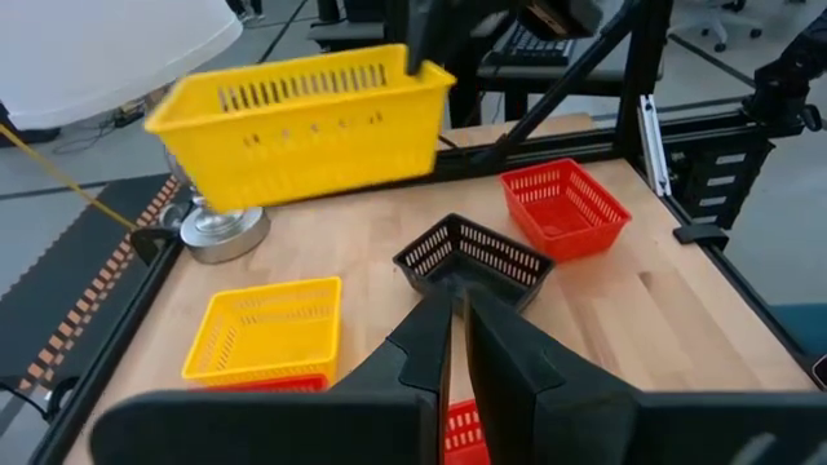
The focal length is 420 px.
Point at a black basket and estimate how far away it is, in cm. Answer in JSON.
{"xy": [460, 256], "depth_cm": 55.6}
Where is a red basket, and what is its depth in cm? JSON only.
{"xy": [570, 217], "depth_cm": 58.8}
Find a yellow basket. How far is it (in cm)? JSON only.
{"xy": [303, 128], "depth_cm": 20.4}
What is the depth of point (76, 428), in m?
0.428
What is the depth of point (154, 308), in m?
0.557
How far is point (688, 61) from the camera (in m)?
2.869
